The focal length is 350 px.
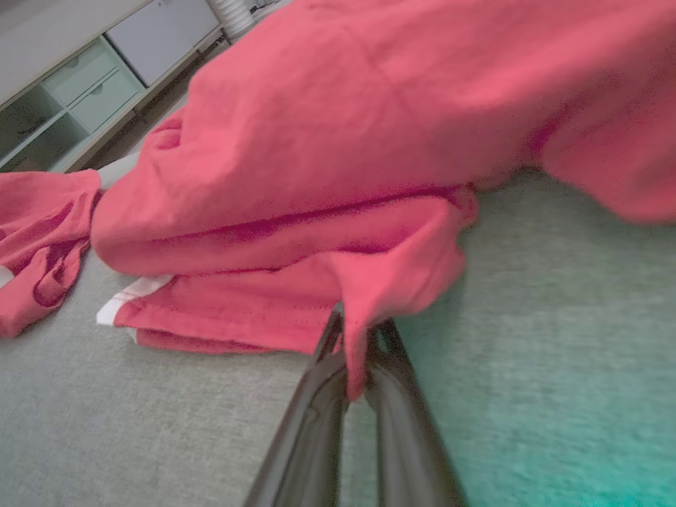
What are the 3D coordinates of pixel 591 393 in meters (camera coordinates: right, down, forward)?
(0.056, 0.031, 0.071)

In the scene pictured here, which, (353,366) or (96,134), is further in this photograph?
(96,134)

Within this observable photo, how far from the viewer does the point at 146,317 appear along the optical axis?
0.484ft

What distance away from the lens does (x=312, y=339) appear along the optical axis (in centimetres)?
10.8

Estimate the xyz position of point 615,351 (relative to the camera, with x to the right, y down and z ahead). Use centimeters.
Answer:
(6.3, 2.2, 7.3)

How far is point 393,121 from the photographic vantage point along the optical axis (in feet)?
0.299

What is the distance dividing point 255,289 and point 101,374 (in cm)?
9.0

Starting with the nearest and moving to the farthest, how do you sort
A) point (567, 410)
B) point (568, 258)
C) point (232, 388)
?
point (567, 410) → point (568, 258) → point (232, 388)

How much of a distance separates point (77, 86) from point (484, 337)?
91.09 inches

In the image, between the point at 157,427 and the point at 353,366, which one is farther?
the point at 157,427

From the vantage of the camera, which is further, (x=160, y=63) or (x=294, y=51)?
(x=160, y=63)

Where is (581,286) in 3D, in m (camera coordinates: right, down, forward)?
(0.063, 0.008, 0.086)

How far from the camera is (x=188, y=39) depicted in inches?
92.53

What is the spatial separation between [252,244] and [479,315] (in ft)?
0.251

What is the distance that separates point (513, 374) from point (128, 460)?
130 millimetres

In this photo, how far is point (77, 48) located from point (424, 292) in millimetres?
2361

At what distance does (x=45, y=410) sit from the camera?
0.519 feet

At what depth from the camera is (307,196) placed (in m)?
0.105

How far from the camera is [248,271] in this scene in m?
0.130

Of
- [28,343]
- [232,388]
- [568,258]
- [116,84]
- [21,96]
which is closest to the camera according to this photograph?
[568,258]

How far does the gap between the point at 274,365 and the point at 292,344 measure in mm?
11

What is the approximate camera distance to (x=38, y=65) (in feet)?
6.289

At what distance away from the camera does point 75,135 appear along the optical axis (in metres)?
1.823
